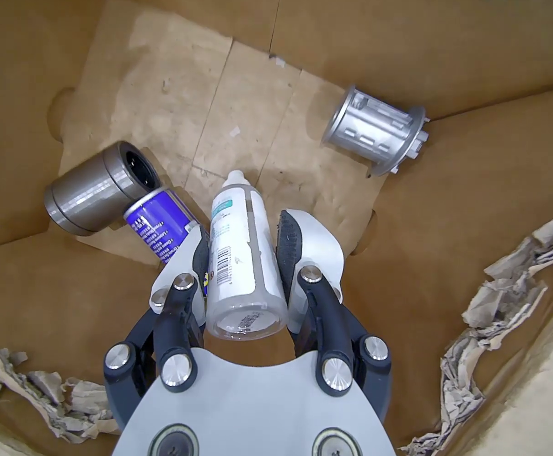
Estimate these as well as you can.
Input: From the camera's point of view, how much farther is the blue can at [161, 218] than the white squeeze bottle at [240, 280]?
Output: 0.06 meters.
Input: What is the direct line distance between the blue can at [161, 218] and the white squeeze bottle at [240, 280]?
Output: 0.10 meters.
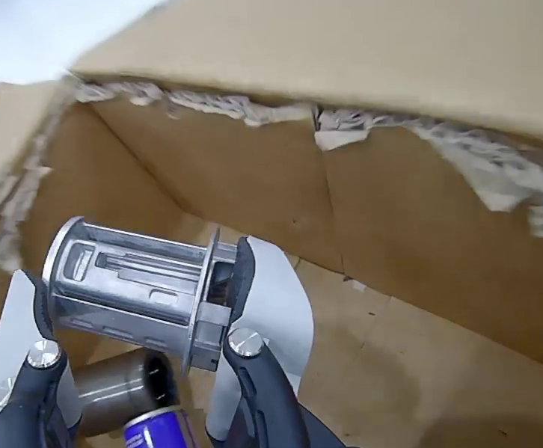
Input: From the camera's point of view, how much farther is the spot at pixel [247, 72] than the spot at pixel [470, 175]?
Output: 0.03 meters.
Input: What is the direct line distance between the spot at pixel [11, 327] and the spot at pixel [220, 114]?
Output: 0.12 meters.
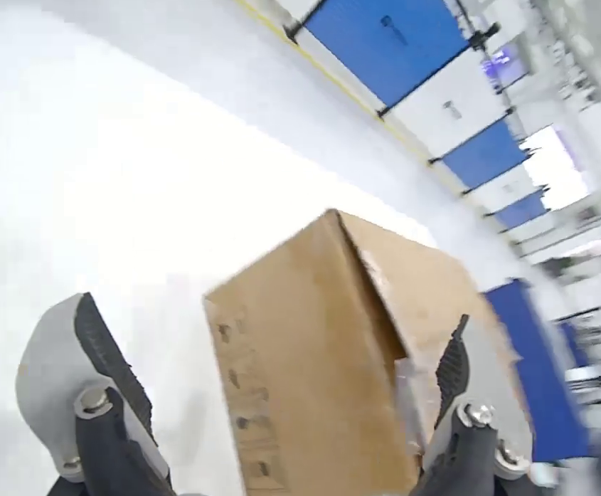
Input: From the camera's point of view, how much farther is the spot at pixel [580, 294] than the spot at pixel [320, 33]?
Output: 2.27 meters.
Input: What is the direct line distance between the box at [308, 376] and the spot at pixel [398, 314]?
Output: 0.07 meters.
